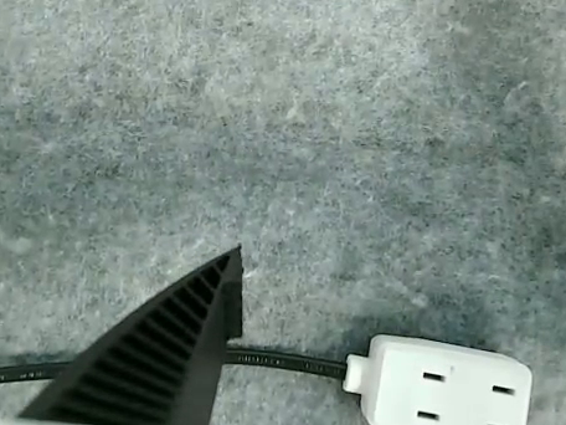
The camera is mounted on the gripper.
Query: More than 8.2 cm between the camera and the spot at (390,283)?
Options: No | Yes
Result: Yes
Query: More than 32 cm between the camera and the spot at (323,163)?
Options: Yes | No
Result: No
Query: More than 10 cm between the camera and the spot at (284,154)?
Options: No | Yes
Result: Yes
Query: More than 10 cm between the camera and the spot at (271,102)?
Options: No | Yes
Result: Yes
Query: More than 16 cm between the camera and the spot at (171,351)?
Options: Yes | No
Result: No
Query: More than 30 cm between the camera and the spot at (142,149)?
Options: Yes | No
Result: No
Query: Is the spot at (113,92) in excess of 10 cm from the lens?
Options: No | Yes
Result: Yes
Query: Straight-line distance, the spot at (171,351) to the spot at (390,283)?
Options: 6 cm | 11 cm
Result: 11 cm
